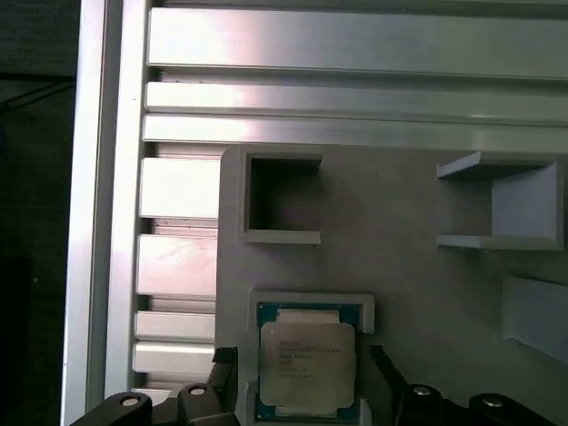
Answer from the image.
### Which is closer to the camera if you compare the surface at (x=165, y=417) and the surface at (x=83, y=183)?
the surface at (x=165, y=417)

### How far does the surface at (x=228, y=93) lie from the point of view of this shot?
18.8cm

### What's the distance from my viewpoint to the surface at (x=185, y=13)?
18.9cm

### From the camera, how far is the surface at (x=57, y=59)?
106.2cm

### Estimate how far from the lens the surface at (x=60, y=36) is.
106.5cm

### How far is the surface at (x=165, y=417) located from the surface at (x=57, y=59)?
126.5cm

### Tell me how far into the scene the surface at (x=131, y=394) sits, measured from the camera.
10.5cm

